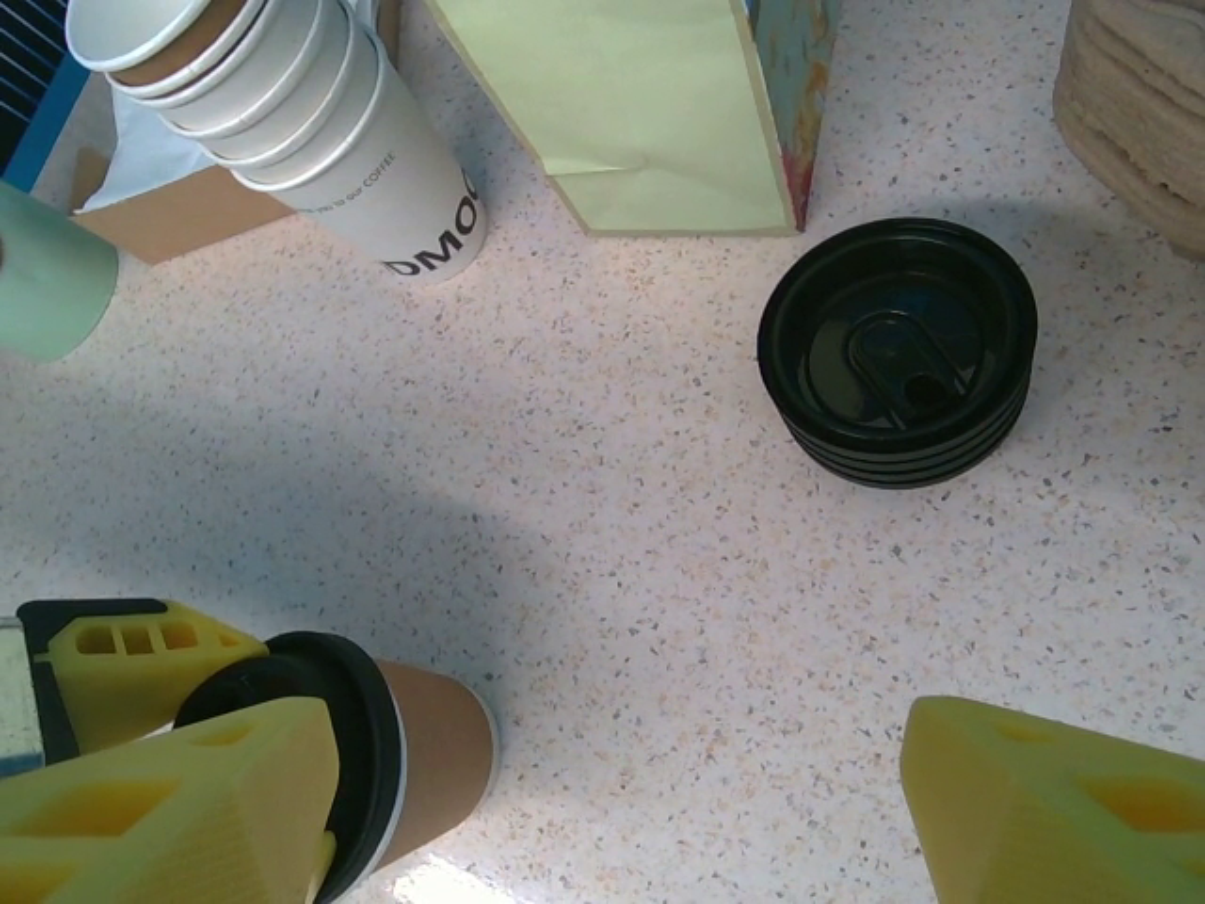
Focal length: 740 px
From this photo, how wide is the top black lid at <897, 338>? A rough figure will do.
9 centimetres
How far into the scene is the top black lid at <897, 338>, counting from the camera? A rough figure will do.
26 centimetres
